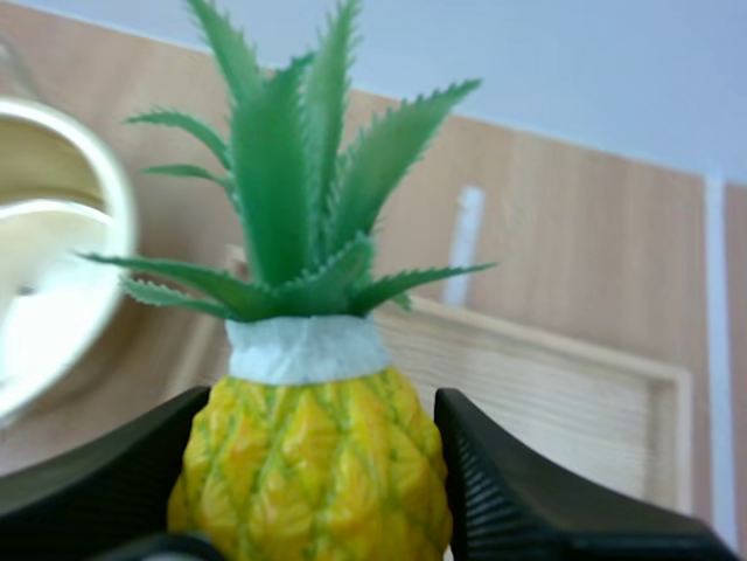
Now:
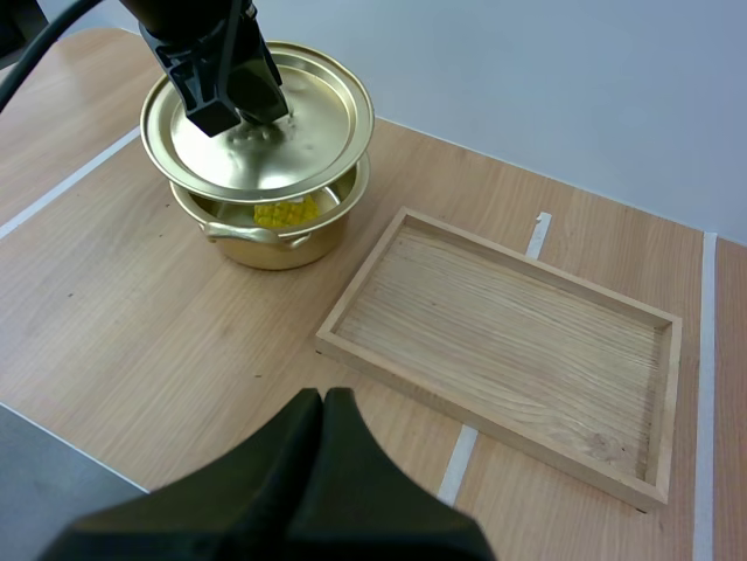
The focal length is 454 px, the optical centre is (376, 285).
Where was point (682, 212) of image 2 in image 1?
[676, 152]
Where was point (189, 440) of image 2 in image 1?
out of view
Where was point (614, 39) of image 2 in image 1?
out of view
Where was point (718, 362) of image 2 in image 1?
[736, 412]
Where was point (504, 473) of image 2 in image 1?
out of view
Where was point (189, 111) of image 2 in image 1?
out of view
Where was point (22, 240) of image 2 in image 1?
out of view
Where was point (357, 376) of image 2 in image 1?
out of view
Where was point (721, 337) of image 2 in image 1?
[739, 364]
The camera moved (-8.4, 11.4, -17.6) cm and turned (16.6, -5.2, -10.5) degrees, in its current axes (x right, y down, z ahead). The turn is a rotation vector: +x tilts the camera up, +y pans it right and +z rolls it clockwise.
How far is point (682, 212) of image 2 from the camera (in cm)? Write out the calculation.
Match in image 1: (676, 152)
Lens distortion: small
Without the rotation = (676, 152) rotated by (-16.6, 5.2, 10.5) degrees = (739, 345)
Disparity in y = 345 - 212 = 133 px
Pixels from centre = 345 - 285 = 60 px
Depth = (focal length × move down - pixels from centre × move ahead) / disparity = (454 × 11.4 - 60 × (-17.6)) / 133 = (5175.6 - (-1056)) / 133 = 6231.6 / 133 = 46.9 cm
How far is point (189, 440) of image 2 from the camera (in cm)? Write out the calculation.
Match in image 1: out of view, so can't triangulate
Depth ≈ 31.3 cm
